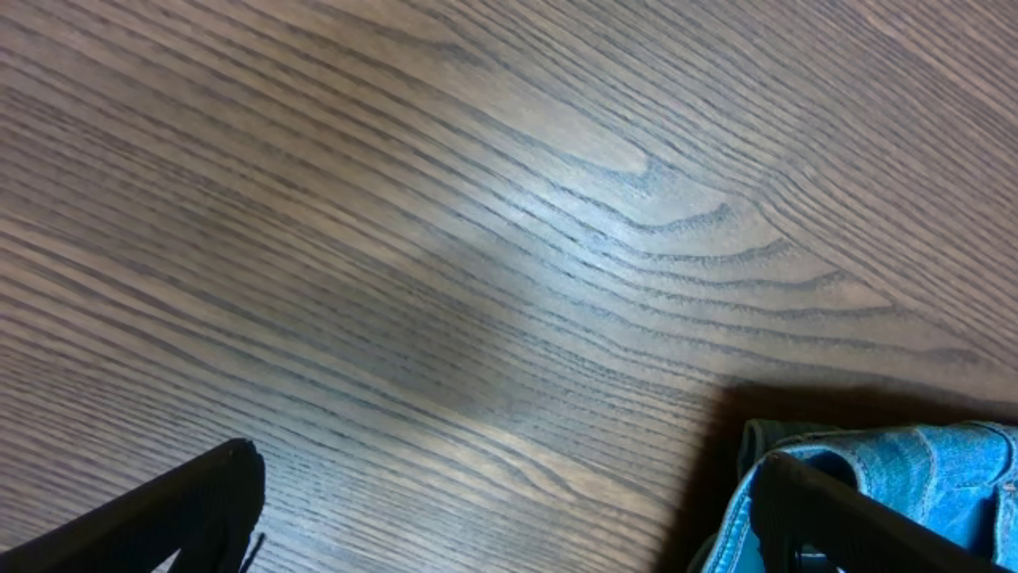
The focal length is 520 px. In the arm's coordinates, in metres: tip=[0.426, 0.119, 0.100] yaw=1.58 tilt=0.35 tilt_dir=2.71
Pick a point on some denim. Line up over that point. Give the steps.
Denim: pixel (939, 471)
Where the gripper would land: (465, 337)
Offset right in the picture: about 0.181 m
Offset up in the picture: about -0.050 m
Picture right, in the arm's axes = (cos(yaw), sin(yaw)) = (cos(1.58), sin(1.58)) = (-0.009, 1.000)
Picture up, in the arm's axes = (-sin(yaw), cos(yaw)) = (-1.000, -0.009)
Move = offset right * picture right + offset up * picture up = 0.181 * (-0.009, 1.000) + (-0.050) * (-1.000, -0.009) = (0.048, 0.181) m
Target = tip + move = (0.426, 0.119) + (0.048, 0.181) = (0.474, 0.300) m
Distance to move = sqrt(0.048^2 + 0.181^2) = 0.187 m
Lined up before the move (within 0.02 m)? 0.187 >= 0.02, so no
